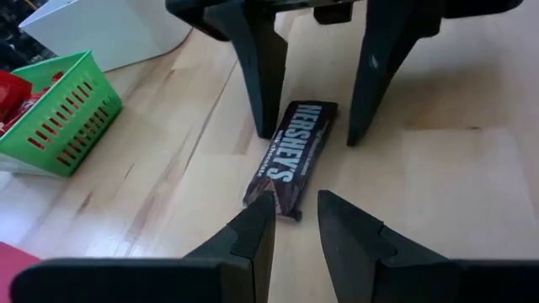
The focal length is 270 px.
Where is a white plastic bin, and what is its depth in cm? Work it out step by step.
Location: (128, 29)
Opposite edges: (31, 35), (186, 35)
Apparent size = 186 - 31 = 155 px
Real size: about 18.3 cm
Distance = focal length * real size / apparent size = 270 * 18.3 / 155 = 31.9 cm
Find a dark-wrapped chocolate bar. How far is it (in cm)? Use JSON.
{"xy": [300, 137], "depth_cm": 15.2}
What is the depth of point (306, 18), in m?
0.24
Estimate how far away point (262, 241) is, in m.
0.07
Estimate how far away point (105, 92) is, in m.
0.25
